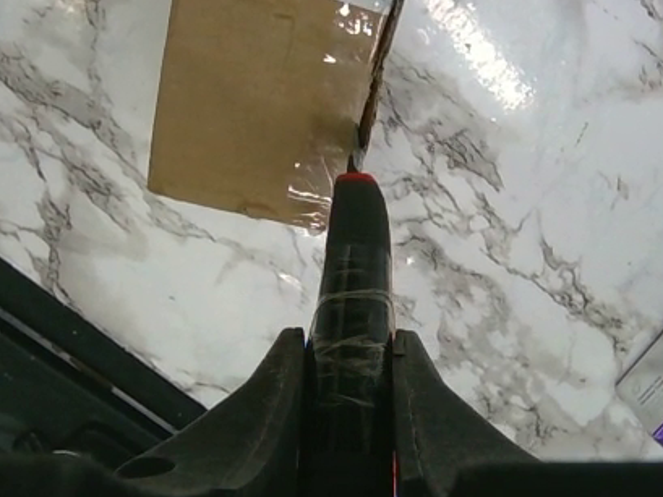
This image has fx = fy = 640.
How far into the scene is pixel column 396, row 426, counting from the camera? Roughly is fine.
Roughly 9 cm.

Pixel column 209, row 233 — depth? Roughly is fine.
Roughly 33 cm.

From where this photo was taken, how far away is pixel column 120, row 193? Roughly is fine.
Roughly 31 cm.

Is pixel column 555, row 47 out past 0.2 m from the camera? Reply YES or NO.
YES.

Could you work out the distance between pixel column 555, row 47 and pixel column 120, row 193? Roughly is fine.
Roughly 22 cm.

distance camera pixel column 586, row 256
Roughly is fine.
Roughly 34 cm.

